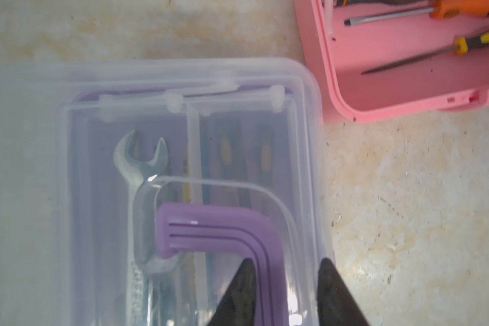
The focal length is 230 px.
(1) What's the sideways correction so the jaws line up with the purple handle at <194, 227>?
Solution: Left: 3.5 centimetres
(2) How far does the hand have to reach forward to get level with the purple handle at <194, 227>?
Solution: 0.6 centimetres
